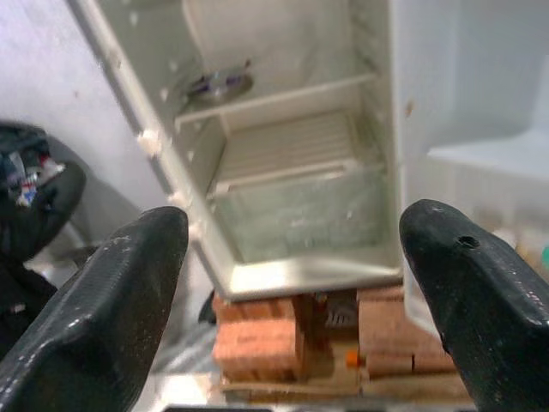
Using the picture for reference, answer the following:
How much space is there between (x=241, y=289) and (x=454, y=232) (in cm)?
78.3

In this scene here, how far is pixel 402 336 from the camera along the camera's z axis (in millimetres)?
715

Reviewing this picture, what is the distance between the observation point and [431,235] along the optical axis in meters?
0.083

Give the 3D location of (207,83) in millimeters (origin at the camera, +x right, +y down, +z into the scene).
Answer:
(-136, -238, 685)

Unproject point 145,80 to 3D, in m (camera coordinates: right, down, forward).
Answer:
(-0.213, -0.204, 0.569)

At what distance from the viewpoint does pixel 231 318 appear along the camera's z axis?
0.877 m

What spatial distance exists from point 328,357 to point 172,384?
0.397 meters

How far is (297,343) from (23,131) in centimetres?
94.8

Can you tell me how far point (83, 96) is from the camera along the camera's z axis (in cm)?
91.5

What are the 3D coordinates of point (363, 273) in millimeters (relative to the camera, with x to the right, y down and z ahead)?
(195, 152, 789)

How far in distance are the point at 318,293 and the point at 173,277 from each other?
822 mm

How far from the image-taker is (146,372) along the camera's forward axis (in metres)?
0.076

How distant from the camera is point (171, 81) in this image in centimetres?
66.5

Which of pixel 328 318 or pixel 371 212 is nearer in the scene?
pixel 371 212

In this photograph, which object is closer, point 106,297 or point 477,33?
point 106,297

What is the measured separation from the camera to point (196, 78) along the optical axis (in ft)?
2.565

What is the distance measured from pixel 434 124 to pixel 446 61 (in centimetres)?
7.3

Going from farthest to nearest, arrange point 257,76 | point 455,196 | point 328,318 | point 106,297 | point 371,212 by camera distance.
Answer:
1. point 328,318
2. point 371,212
3. point 257,76
4. point 455,196
5. point 106,297

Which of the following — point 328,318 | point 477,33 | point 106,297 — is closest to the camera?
point 106,297

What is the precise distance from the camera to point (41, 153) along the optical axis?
102.3 cm

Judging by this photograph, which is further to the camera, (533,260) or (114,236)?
(533,260)

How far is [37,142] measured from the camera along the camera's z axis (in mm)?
1005

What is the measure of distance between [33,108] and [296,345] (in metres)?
0.923
